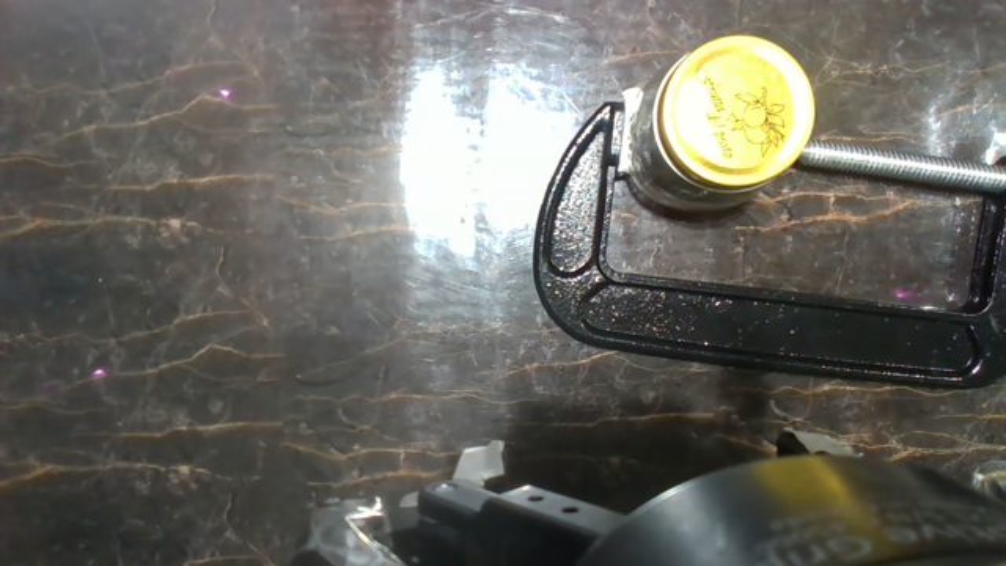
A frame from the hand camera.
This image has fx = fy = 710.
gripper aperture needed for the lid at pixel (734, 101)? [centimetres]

7.2 centimetres.

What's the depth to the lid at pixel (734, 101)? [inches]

13.0 inches.

